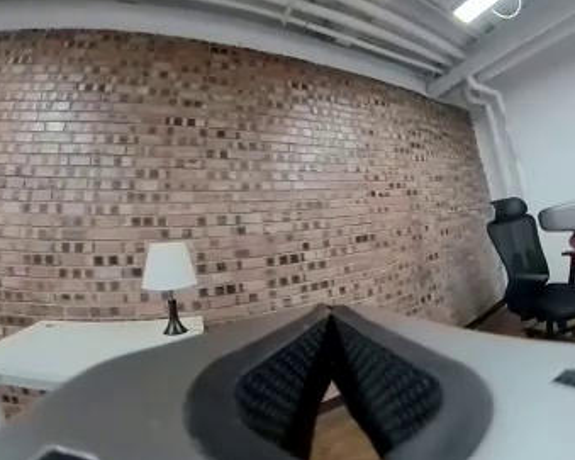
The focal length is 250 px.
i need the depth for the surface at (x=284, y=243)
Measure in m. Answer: about 1.39 m
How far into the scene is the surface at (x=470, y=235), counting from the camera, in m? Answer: about 2.04 m
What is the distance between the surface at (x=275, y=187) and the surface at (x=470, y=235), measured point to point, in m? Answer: about 1.89 m
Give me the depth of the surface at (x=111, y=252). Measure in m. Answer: about 1.08 m
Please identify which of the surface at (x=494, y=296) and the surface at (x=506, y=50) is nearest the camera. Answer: the surface at (x=506, y=50)
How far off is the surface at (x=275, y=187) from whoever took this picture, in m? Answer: about 1.39 m
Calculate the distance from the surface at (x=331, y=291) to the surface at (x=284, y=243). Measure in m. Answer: about 0.40 m
